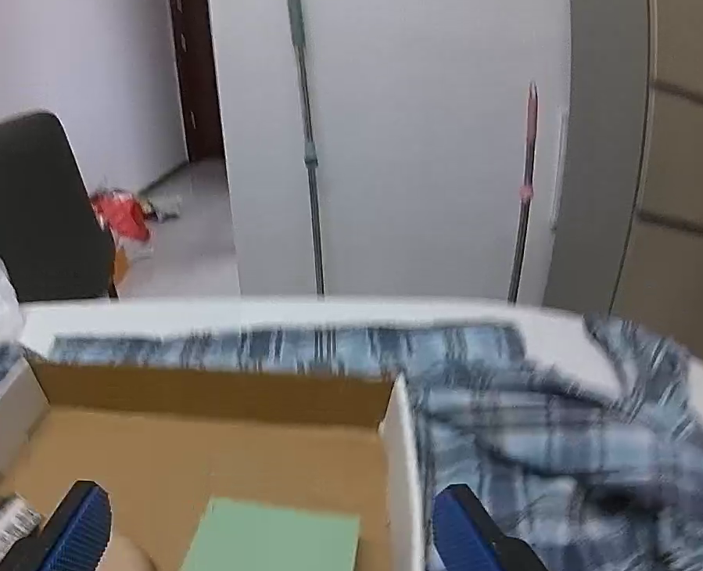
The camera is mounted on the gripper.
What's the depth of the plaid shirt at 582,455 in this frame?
roughly 22.5cm

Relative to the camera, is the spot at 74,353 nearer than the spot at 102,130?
yep

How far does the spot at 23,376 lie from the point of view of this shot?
roughly 24.7cm

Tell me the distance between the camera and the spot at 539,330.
roughly 38.8cm

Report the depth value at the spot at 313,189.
roughly 130.3cm

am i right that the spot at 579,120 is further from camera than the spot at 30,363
yep

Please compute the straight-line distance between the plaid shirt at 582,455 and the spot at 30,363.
roughly 33.6cm

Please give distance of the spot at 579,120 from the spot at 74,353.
roughly 120.2cm

